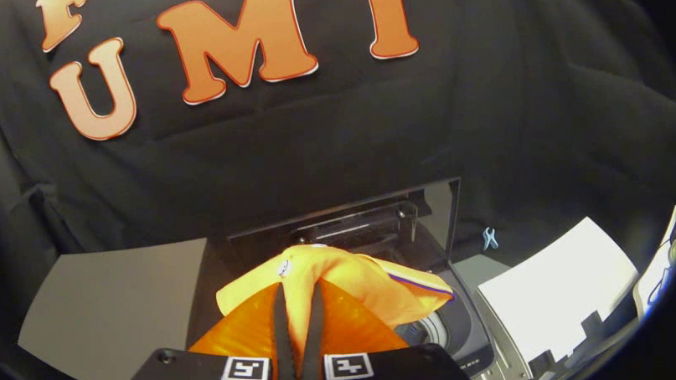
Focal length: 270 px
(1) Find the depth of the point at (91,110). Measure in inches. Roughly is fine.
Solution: 20
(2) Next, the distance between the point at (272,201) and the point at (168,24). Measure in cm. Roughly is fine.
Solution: 65
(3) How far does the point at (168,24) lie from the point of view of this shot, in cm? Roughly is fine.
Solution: 45
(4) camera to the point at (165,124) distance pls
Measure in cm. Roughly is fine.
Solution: 60
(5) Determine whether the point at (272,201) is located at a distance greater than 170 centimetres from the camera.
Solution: No.
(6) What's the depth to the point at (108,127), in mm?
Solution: 556
